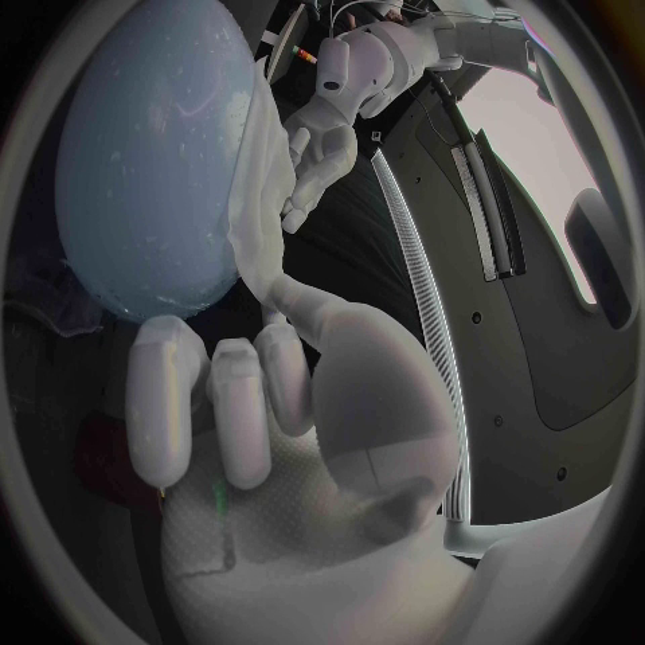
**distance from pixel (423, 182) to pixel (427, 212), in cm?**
34.1 cm or so.

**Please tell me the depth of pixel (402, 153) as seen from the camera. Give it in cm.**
Looks like 179.7 cm.

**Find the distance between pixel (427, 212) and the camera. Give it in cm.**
That's 151.0 cm.

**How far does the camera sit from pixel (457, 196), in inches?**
Roughly 48.6 in from the viewpoint.

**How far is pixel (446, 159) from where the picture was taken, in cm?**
Looks like 129.8 cm.

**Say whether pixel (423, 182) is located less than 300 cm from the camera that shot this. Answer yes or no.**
yes

